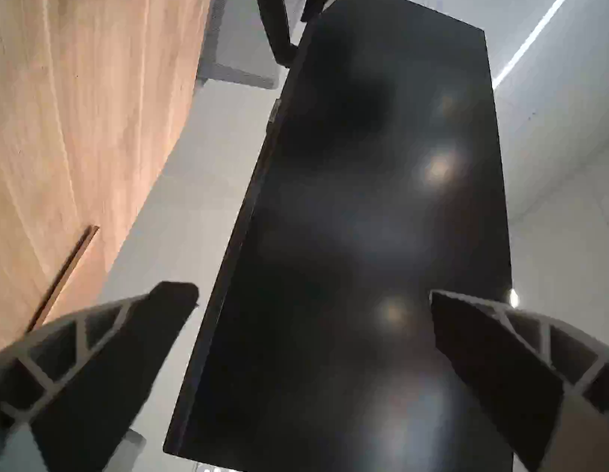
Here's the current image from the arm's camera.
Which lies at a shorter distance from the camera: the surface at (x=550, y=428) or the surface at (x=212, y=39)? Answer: The surface at (x=550, y=428)
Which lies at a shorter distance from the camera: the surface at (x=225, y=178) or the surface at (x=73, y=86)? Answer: The surface at (x=73, y=86)
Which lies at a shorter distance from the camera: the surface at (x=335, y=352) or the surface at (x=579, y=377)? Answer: The surface at (x=579, y=377)
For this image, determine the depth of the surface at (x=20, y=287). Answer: Around 392 mm
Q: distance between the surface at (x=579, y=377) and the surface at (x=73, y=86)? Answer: Around 446 mm
